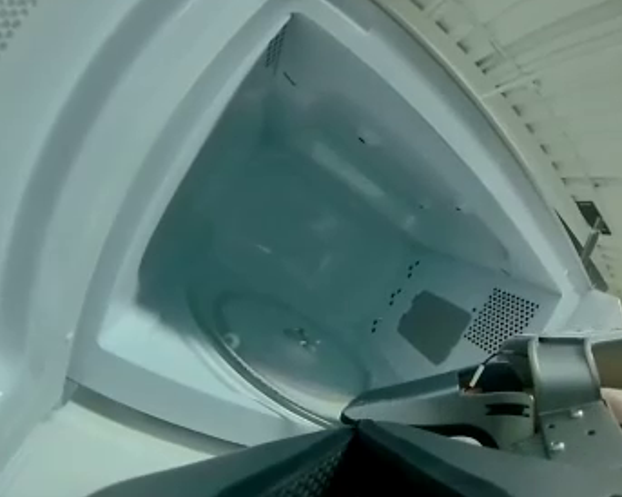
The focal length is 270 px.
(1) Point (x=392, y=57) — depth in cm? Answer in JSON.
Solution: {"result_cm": 11.7}
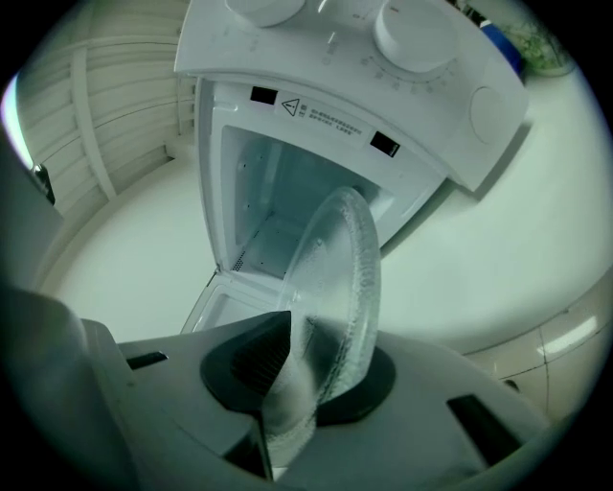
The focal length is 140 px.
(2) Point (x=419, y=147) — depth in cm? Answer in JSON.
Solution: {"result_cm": 8.8}
